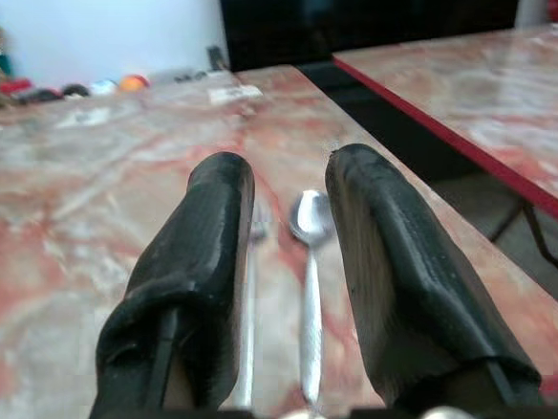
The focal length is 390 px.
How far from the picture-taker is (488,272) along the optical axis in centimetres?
25.4

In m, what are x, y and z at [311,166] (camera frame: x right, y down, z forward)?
(0.034, -0.046, 0.418)

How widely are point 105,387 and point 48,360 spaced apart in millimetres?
205

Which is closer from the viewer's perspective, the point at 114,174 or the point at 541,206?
the point at 541,206

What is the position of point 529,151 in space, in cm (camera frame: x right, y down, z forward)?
(24.2, -5.6, 36.8)

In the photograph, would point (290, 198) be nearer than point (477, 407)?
No

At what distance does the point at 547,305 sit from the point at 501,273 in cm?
3.3

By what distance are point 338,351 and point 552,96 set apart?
48.3cm

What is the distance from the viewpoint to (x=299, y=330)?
22.4cm

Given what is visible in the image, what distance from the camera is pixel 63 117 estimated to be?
2.616ft

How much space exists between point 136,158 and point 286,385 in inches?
15.75

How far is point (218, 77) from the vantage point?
3.098 ft

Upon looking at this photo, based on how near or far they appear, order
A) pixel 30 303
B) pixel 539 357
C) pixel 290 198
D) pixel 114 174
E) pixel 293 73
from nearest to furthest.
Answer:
pixel 539 357 < pixel 30 303 < pixel 290 198 < pixel 114 174 < pixel 293 73

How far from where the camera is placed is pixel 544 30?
88.3 centimetres

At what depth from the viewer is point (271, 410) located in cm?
18.4

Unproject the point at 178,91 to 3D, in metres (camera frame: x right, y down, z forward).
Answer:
(-0.230, -0.268, 0.864)

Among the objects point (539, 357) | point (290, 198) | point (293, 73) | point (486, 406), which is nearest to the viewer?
point (486, 406)

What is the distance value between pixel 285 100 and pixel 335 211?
1.974ft

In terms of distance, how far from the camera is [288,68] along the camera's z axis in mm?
939

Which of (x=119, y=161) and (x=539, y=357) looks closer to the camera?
(x=539, y=357)

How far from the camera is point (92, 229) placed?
35.6 centimetres

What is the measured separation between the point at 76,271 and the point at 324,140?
0.314m

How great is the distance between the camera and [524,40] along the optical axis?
81.9cm
